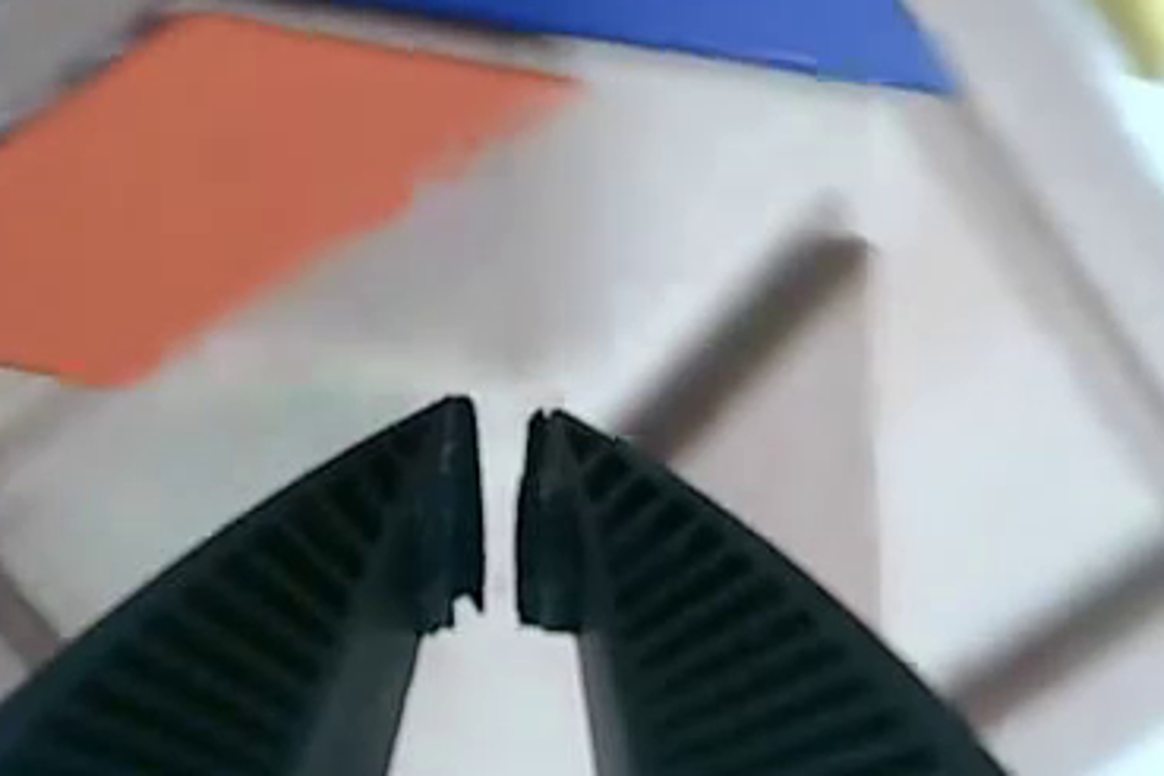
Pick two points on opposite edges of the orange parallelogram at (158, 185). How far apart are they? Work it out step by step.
Real size: about 2.4 cm
Opposite edges: (89, 77), (237, 308)
Size in the image = sqrt((237 - 89)^2 + (308 - 77)^2) = 274 px
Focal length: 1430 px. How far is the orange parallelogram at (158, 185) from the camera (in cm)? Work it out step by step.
Depth = focal length * real size / size in the image = 1430 * 2.4 / 274 = 12.5 cm
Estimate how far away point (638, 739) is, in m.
0.087
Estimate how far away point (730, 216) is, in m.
0.138
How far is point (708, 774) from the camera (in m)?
0.084
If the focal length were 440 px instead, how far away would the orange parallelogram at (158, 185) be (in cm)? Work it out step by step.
Depth = focal length * real size / size in the image = 440 * 2.4 / 274 = 3.9 cm
